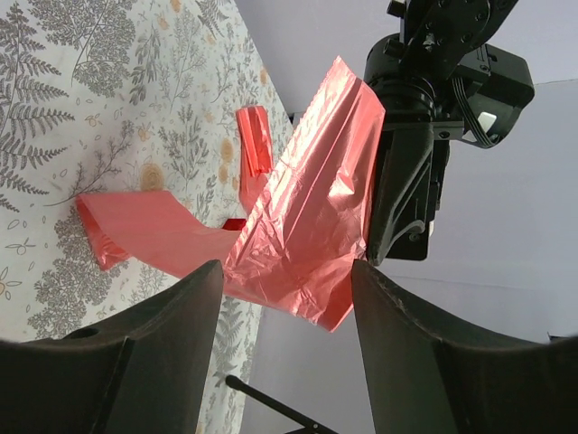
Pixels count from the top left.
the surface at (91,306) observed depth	13.0 in
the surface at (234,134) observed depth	23.3 in
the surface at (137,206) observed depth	13.4 in
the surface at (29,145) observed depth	10.9 in
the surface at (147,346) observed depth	2.8 in
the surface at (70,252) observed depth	12.2 in
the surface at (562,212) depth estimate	24.4 in
